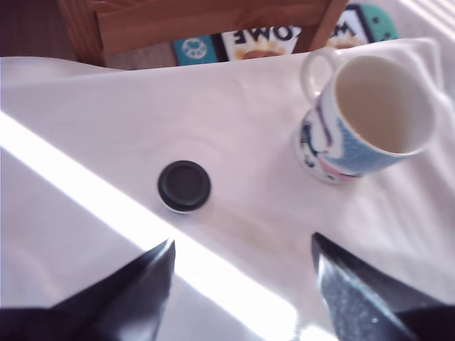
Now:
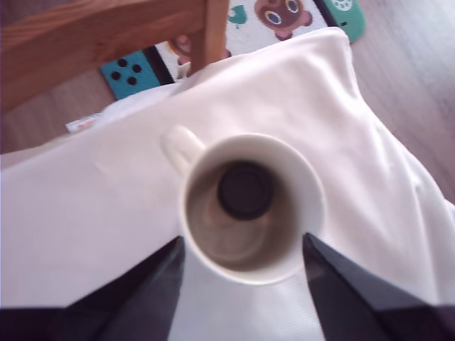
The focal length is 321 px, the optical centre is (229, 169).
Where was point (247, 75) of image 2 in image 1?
[354, 56]
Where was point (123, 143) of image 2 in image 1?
[256, 76]
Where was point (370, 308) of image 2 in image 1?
on the gripper
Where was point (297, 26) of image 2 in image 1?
hidden
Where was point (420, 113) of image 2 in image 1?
out of view
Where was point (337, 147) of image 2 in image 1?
hidden
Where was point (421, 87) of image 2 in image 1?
out of view
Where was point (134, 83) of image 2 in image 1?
hidden
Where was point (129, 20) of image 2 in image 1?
out of view
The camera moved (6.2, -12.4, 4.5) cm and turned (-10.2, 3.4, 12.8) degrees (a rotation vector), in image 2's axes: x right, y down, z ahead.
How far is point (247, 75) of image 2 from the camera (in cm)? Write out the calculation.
Same point in image 1: (354, 56)
Lens distortion: small
Without the rotation = (354, 56) rotated by (10.2, -3.4, -12.8) degrees = (306, -35)
Shift in y = -35 - 75 = -110 px
Pixels from centre = -35 - 169 = -204 px
Depth = (focal length * move down - pixels from centre * move ahead) / shift = (321 * (-12.4) - (-204) * 4.5) / (-110) = (-3980.4 - (-918)) / (-110) = -3062.4 / (-110) = 27.8 cm
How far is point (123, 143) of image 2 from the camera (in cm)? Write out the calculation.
Same point in image 1: (256, 76)
Lens distortion: small
Without the rotation = (256, 76) rotated by (10.2, -3.4, -12.8) degrees = (209, 9)
Shift in y = 9 - 143 = -134 px
Pixels from centre = 9 - 169 = -160 px
Depth = (focal length * move down - pixels from centre * move ahead) / shift = (321 * (-12.4) - (-160) * 4.5) / (-134) = (-3980.4 - (-720)) / (-134) = -3260.4 / (-134) = 24.3 cm
